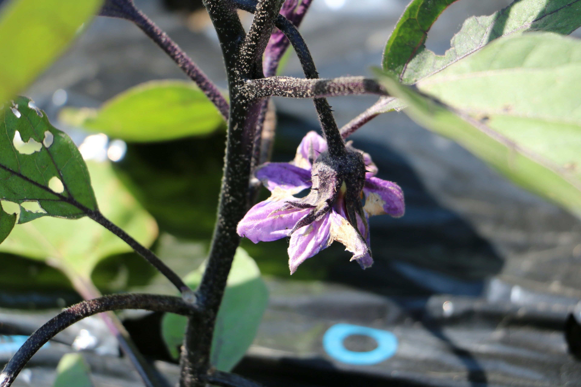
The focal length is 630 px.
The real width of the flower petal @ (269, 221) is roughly 0.01 m.
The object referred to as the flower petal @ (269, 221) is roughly 0.02 m long.
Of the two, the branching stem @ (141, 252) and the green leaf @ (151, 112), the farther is the green leaf.
